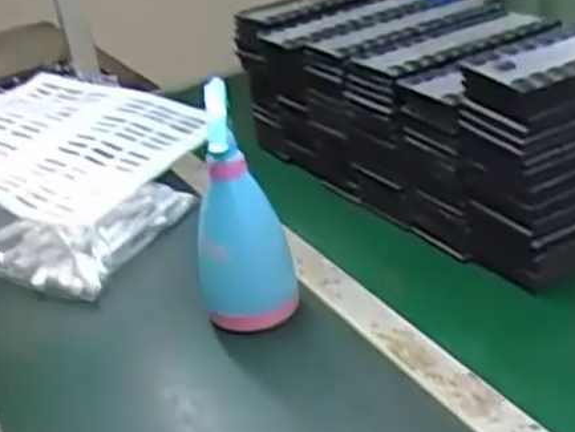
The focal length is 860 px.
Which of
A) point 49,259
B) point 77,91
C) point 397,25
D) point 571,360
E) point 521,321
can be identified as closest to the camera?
point 571,360

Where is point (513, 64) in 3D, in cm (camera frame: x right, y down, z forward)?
(17.9, -12.0, 70.2)

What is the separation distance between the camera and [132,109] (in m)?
1.014

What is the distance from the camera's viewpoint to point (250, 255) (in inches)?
28.55

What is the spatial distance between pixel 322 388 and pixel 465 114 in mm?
255

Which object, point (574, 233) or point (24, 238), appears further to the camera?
point (24, 238)

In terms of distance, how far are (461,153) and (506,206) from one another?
67mm

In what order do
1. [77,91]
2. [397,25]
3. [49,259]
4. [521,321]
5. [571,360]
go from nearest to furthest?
1. [571,360]
2. [521,321]
3. [49,259]
4. [397,25]
5. [77,91]

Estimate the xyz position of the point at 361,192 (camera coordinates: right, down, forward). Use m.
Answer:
(0.076, -0.024, 0.896)

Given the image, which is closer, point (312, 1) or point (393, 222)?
point (393, 222)

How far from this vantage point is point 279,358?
714mm

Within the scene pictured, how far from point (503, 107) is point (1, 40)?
1.209 metres

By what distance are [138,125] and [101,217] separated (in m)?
0.155

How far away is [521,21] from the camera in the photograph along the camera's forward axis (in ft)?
2.754

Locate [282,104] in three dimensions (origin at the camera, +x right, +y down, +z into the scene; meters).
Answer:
(-0.006, -0.126, 0.987)

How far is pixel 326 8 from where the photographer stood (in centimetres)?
99.9

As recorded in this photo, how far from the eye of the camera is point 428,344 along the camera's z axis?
2.200ft

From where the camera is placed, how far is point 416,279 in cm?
83.5

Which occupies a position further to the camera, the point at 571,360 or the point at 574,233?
the point at 574,233

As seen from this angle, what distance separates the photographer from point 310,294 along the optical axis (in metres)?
0.776

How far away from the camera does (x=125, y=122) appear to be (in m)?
0.991

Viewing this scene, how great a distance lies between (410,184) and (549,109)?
0.174 meters

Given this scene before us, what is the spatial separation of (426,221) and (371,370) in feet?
0.648
